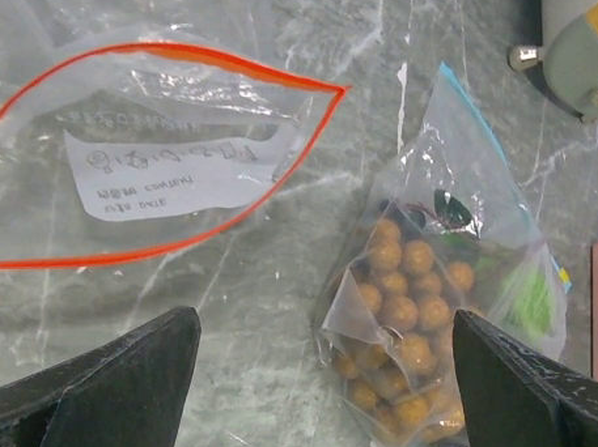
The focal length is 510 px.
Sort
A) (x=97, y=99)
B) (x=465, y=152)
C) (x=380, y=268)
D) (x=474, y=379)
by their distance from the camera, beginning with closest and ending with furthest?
(x=474, y=379), (x=97, y=99), (x=380, y=268), (x=465, y=152)

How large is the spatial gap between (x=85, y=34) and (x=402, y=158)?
23.2 centimetres

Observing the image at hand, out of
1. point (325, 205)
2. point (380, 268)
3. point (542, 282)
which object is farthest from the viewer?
point (542, 282)

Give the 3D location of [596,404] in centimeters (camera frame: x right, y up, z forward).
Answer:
(4.7, -2.9, 7.6)

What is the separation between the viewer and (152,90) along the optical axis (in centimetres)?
29.7

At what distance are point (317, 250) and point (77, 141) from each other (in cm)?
15.3

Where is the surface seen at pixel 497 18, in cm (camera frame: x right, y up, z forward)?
(20.8, 21.4, 53.2)

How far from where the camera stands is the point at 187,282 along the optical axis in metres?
0.28

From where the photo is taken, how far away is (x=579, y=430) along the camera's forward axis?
7.3cm

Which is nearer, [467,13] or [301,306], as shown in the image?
[301,306]

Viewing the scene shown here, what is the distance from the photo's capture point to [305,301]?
12.82 inches

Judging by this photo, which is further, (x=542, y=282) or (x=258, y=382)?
(x=542, y=282)

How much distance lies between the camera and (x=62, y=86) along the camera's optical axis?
0.27 m

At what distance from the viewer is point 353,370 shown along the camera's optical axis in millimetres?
306

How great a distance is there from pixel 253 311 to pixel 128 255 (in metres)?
0.08

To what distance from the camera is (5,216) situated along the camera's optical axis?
0.799 feet

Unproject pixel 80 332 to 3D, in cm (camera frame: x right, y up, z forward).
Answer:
(-10.4, -5.2, 25.0)

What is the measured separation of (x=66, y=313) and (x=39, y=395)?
0.578 feet

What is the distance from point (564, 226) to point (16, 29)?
0.52 meters

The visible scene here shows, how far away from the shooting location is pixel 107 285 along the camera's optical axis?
262 mm

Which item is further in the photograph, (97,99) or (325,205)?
(325,205)

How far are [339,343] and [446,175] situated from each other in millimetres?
203

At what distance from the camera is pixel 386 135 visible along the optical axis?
0.40 meters
